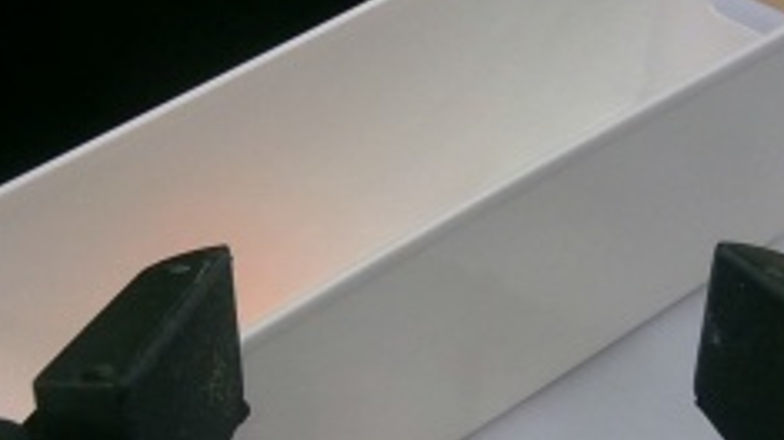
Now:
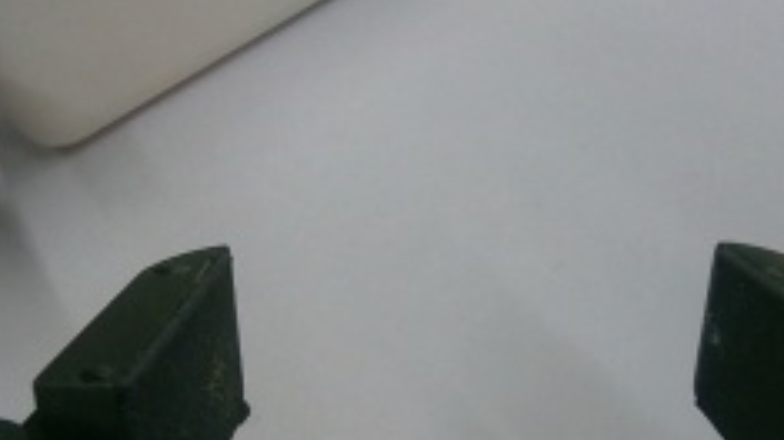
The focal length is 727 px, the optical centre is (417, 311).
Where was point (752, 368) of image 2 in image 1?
on the gripper
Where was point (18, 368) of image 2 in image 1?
out of view
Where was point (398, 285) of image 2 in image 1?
out of view
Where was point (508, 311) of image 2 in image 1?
out of view
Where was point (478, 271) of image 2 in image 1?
out of view
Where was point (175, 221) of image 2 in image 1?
out of view
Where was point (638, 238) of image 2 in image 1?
out of view
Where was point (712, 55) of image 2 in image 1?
out of view
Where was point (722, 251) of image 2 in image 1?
on the gripper
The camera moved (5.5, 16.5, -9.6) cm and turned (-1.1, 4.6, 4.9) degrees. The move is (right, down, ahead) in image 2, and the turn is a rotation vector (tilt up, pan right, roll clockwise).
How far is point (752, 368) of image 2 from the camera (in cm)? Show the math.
Match in image 1: it moves with the camera, so can't triangulate
Depth by eye ≈ 9.4 cm
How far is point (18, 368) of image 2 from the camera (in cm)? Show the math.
Match in image 1: out of view, so can't triangulate
Depth by eye ≈ 23.6 cm
